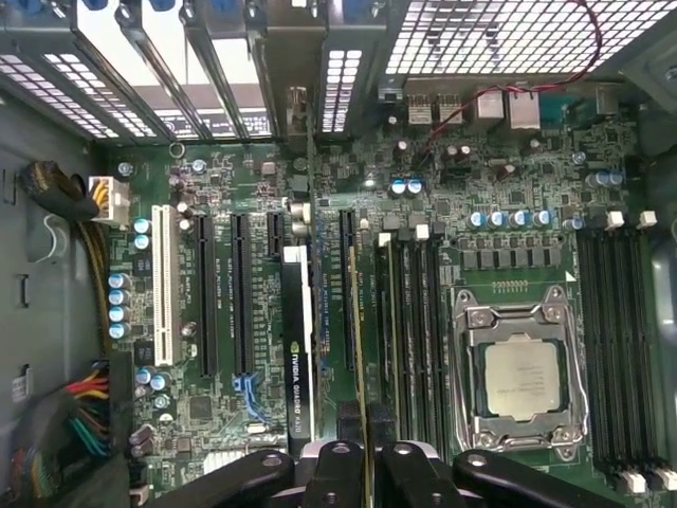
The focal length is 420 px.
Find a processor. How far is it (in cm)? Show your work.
Position in the image: (520, 379)
Endpoints: (522, 336), (522, 420)
Span in the image = 420 - 336 = 84 px
True span ~ 4.8 cm
Distance from the camera = focal length * true span / span in the image = 420 * 4.8 / 84 = 24.0 cm
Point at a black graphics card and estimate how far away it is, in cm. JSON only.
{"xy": [294, 350], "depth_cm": 17.1}
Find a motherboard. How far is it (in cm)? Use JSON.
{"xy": [266, 170], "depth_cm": 24.3}
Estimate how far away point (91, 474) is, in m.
0.180
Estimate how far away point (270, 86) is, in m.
0.178
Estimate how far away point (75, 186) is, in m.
0.209
